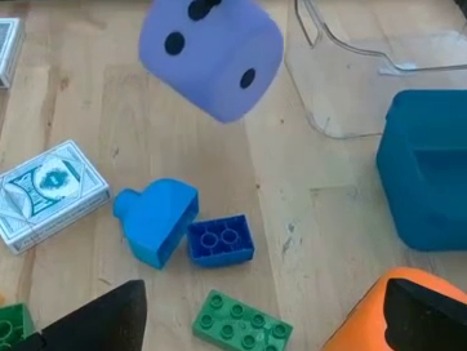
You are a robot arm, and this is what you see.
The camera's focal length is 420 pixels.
In the approach direction, what's the distance between the fingertips and the green brick seen at x=248, y=328? Roughly is fine. Write numbers in words. Answer: six inches
Is the arm lined up on the blue brick seen at x=221, y=238, give or take 1.9 inches? Answer: no
Please tell me how far I should go up or down in the tool frame to center on the green brick seen at x=248, y=328. Roughly is fine. Write numbers in words. Answer: down: four inches
Give the along-axis distance from the fingertip plane to the blue brick seen at x=221, y=238. Roughly is fine. Write numbers in words. Answer: eight inches
